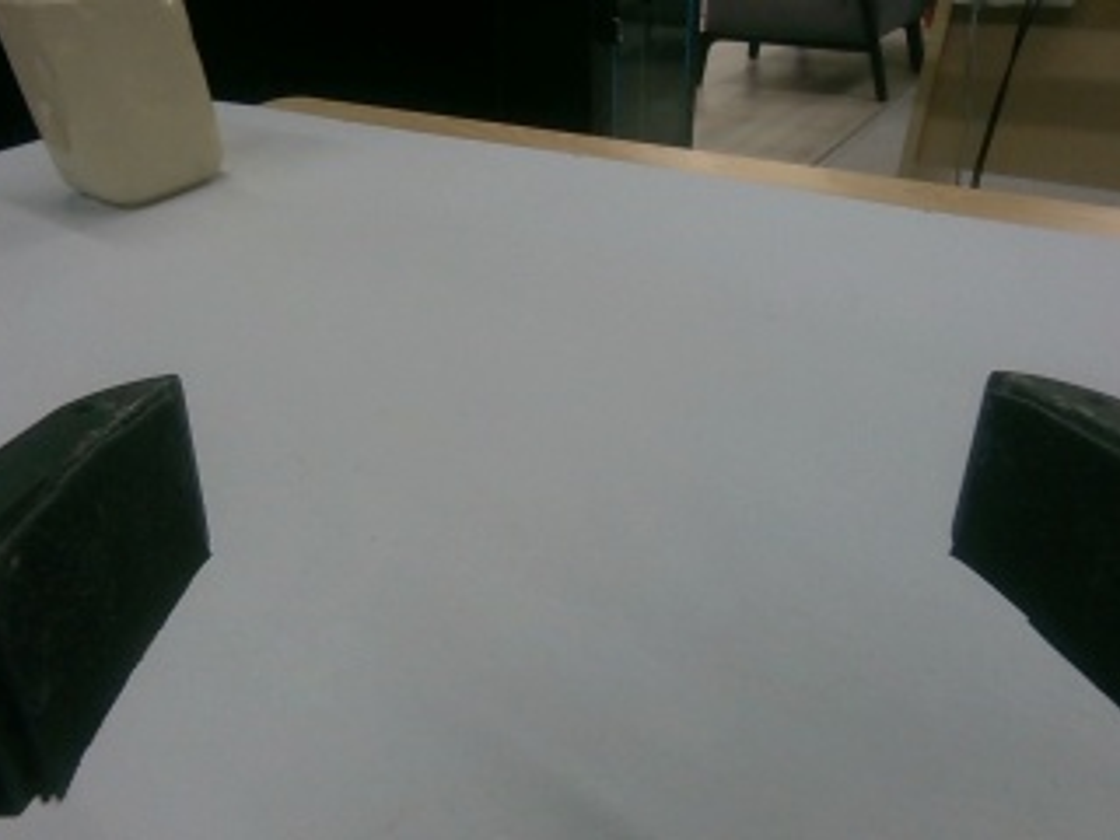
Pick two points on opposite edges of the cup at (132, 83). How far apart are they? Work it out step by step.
Physical size ≈ 9.6 cm
Opposite edges: (32, 113), (200, 64)
Size in the image = √((200 - 32)² + (113 - 64)²) = 175 px
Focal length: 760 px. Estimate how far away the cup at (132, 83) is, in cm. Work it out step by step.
Depth = focal length × physical size / size in the image = 760 × 9.6 / 175 = 41.7 cm
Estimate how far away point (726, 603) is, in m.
0.18
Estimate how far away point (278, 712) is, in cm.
17.0
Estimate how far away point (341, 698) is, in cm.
17.2
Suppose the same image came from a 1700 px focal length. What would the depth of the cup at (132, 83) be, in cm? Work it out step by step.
Depth = focal length × physical size / size in the image = 1700 × 9.6 / 175 = 93.3 cm
